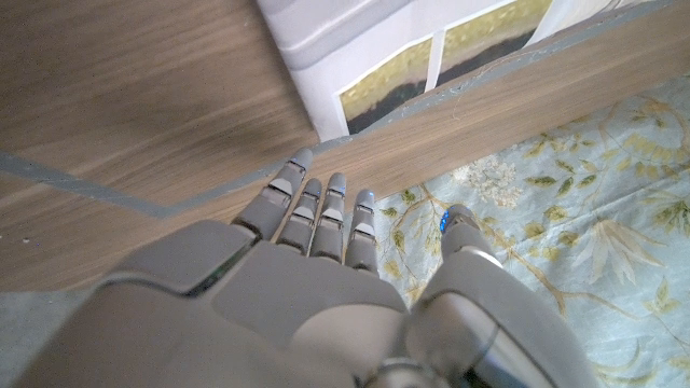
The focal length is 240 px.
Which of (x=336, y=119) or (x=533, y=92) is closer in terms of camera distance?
(x=336, y=119)

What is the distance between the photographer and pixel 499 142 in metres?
0.454

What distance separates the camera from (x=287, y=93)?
181 mm

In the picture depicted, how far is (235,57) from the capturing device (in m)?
0.145

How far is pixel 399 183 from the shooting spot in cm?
45.9

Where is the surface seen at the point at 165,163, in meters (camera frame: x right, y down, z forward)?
(-0.153, -0.030, 0.199)

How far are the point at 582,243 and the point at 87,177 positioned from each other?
667mm

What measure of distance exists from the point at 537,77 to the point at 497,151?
222mm

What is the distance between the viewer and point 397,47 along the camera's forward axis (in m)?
0.162

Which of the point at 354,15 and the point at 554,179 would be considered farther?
the point at 554,179

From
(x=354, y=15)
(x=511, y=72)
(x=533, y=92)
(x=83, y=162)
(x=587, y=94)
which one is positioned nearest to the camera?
(x=354, y=15)

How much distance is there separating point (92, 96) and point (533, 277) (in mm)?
594

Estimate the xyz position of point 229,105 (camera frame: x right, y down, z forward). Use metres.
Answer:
(-0.086, -0.065, 0.172)

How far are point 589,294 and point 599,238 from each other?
93 millimetres

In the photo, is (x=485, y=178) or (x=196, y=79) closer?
(x=196, y=79)

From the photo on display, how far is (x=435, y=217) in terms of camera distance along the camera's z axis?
1.623 ft

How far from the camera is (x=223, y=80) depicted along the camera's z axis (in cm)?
15.5

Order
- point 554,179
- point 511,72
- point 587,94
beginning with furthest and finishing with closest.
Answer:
1. point 554,179
2. point 587,94
3. point 511,72

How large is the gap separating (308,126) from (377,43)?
3.72 inches

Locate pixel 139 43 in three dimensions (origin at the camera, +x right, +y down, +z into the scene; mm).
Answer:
(-108, -75, 123)

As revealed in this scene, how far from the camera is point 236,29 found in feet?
0.435

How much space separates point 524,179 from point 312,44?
509mm

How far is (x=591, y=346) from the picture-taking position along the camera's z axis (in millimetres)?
389
